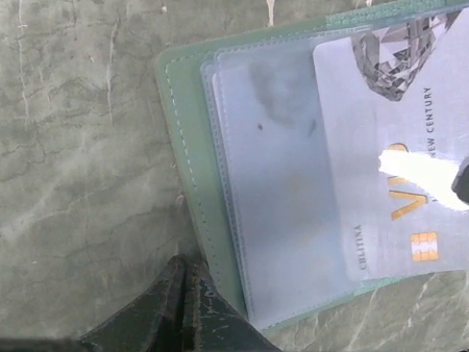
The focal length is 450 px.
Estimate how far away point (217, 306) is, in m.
0.099
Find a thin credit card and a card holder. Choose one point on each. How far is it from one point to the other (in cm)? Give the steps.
Thin credit card: at (411, 82), depth ≈ 14.0 cm
Card holder: at (245, 166), depth ≈ 14.3 cm
Offset across the image ≈ 5.8 cm
Depth offset = 14.3 - 14.0 = 0.3 cm
Total distance = √(offset across the image² + depth offset²) = √(5.8² + 0.3²) = 5.8 cm
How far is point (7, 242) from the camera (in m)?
0.133
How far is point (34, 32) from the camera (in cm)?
12.0
